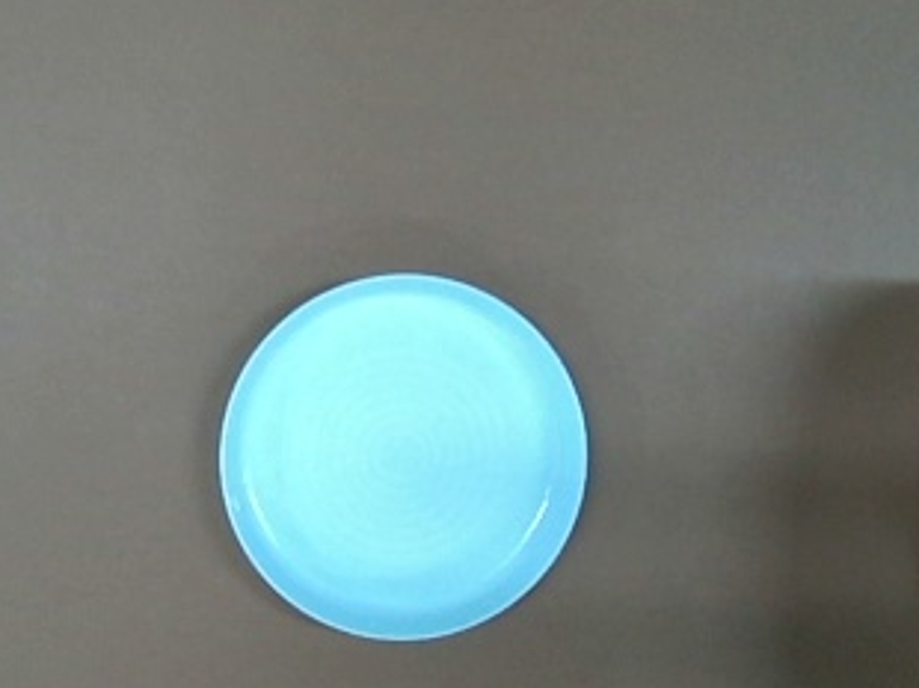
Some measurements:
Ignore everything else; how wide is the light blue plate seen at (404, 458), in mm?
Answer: 187 mm
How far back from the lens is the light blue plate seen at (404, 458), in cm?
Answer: 59.5 cm
